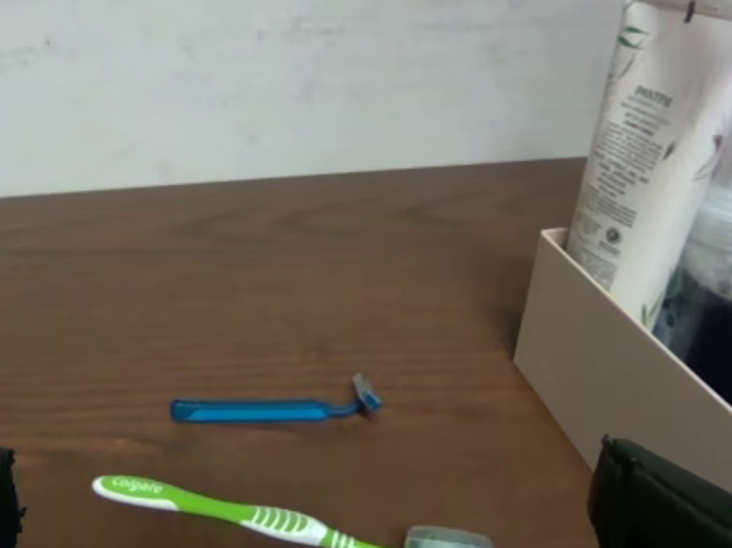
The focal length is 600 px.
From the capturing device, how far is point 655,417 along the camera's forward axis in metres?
0.262

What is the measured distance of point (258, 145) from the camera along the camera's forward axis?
58.6cm

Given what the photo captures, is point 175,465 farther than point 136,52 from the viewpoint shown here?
No

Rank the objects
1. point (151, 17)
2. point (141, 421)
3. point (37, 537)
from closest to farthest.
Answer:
point (37, 537) → point (141, 421) → point (151, 17)

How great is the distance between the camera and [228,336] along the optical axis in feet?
1.291

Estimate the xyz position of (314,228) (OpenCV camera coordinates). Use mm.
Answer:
(-46, -40, 523)

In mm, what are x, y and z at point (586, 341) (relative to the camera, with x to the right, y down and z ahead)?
(103, 32, 300)

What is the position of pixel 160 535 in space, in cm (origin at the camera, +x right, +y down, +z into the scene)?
(-9.5, 12.1, 26.8)

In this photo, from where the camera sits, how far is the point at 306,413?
333 millimetres

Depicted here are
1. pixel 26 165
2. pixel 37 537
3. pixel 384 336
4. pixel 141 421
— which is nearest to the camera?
pixel 37 537

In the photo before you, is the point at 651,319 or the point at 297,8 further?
the point at 297,8

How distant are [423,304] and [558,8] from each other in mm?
336

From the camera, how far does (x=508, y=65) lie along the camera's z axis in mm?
598

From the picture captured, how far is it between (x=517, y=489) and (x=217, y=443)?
15.3cm

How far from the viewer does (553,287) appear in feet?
1.065

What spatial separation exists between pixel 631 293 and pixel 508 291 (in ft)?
0.498

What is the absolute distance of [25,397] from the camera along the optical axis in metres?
0.337

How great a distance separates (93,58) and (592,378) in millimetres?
472

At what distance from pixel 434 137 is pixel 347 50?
0.422 ft

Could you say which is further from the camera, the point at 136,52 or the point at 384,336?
the point at 136,52

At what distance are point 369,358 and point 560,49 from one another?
0.393 meters

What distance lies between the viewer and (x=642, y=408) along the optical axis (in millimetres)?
268

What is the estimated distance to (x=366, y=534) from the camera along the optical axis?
0.912ft
